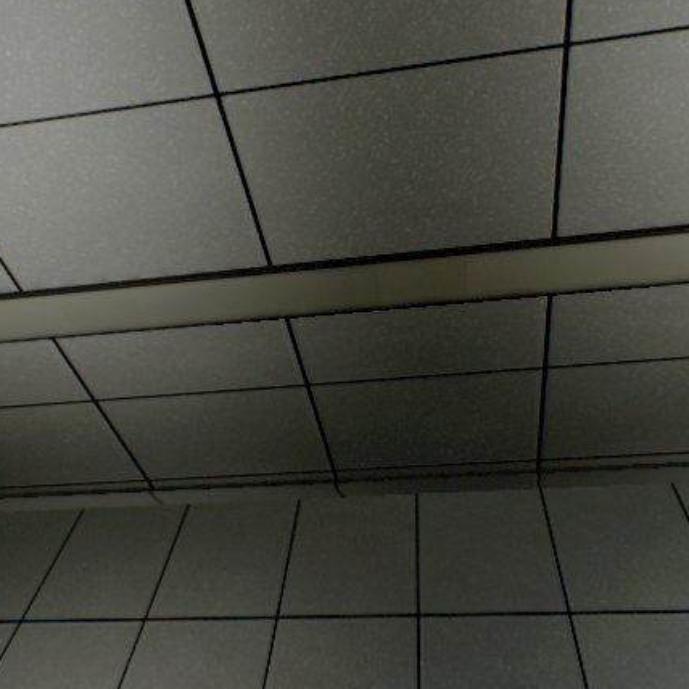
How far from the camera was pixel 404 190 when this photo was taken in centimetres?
134

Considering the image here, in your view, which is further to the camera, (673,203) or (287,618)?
(287,618)

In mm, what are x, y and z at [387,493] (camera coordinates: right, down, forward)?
(187, 616, 2184)

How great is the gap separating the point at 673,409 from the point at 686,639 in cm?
71

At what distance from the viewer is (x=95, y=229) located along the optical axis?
4.98 feet

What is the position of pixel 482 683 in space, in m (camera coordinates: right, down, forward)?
(0.43, 1.04, 1.62)

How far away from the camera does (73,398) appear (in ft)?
6.60

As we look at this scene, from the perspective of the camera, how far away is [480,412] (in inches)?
72.8

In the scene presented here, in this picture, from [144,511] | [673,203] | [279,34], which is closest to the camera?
[279,34]

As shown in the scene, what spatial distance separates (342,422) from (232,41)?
1289mm

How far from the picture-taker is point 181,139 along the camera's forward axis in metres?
1.31

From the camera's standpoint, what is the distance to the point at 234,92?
4.02ft

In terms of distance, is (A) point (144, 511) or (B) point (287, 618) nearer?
(B) point (287, 618)

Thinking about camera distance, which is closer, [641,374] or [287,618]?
[641,374]

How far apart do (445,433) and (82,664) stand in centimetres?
150

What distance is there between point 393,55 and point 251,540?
72.3 inches

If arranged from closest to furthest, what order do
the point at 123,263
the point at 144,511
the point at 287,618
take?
the point at 123,263 < the point at 287,618 < the point at 144,511

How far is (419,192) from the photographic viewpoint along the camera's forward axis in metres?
1.33

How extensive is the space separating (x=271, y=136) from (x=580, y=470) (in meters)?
1.65

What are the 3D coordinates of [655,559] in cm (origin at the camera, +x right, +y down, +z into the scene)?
(109, 75, 177)

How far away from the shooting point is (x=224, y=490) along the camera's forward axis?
7.46 ft

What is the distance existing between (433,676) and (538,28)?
1.84 meters

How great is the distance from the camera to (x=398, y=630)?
1.79m
